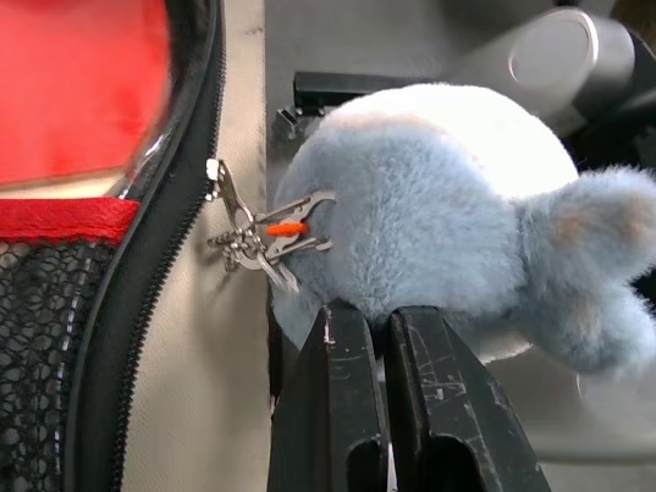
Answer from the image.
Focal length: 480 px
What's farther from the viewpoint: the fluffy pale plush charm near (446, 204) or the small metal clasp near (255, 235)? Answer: the small metal clasp
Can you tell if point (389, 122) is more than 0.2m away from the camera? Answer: no
